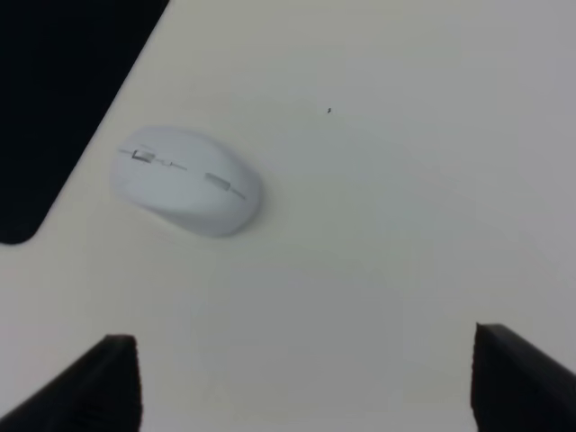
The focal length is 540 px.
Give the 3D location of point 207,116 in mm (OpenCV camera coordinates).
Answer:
(-55, -71, 376)

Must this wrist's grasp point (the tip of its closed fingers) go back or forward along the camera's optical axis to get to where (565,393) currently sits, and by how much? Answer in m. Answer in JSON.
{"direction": "back", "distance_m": 0.033}

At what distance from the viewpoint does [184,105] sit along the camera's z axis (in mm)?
378

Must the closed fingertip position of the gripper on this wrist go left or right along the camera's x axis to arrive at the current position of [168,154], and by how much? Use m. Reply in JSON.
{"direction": "left", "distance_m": 0.073}

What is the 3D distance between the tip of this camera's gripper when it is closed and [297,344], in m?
0.22

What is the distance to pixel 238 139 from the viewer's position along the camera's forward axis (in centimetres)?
37.2

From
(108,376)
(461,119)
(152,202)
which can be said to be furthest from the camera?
(461,119)

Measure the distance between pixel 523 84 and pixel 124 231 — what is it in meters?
0.30

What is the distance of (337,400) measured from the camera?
32.2 cm

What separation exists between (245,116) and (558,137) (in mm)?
224

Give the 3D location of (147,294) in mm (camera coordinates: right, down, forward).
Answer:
(-86, 46, 334)

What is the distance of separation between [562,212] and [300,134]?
0.612ft

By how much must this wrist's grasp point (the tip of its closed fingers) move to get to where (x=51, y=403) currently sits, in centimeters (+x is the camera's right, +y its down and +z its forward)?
(-4.3, -0.1, -3.0)

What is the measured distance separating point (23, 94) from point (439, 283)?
11.97 inches

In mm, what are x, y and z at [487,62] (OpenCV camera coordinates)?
(150, -117, 409)

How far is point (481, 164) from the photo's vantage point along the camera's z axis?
0.38 meters

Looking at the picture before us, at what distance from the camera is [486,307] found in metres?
0.35

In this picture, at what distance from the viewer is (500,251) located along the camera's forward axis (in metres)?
0.36

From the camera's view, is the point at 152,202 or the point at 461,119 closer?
the point at 152,202

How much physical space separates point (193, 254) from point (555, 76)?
0.974 feet

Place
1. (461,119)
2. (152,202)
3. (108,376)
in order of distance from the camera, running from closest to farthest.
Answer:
1. (108,376)
2. (152,202)
3. (461,119)

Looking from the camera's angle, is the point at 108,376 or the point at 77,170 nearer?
the point at 108,376

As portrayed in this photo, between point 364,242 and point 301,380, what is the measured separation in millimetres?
96

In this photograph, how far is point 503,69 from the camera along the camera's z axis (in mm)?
408

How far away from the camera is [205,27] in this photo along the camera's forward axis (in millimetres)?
400

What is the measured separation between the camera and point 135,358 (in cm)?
11.9

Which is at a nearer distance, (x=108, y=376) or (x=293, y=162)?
(x=108, y=376)
